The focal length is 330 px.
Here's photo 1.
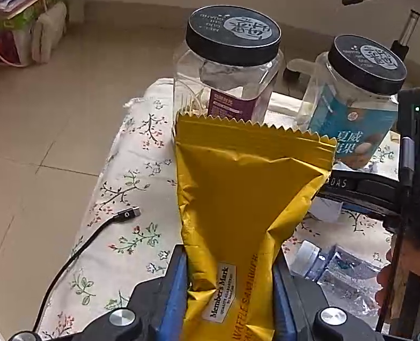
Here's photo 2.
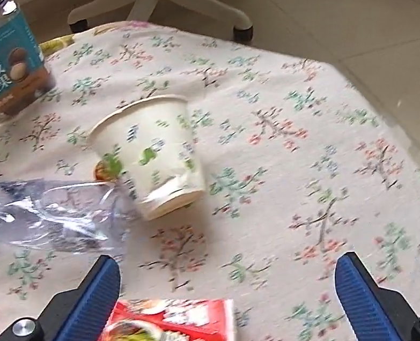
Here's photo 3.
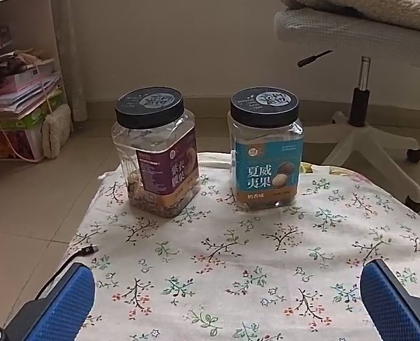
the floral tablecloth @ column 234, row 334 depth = 317 mm.
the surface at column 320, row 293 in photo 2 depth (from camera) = 226 mm.
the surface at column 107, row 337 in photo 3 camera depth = 317 mm.
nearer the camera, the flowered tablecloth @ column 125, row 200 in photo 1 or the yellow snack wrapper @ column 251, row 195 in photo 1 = The yellow snack wrapper.
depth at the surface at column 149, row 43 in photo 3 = 1248 mm.
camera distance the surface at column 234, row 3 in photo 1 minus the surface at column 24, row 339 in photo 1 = 1048 mm.
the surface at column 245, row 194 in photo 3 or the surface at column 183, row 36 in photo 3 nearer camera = The surface at column 245, row 194 in photo 3.
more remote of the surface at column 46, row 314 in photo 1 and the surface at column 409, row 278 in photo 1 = The surface at column 46, row 314 in photo 1.
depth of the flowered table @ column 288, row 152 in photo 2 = 296 mm.
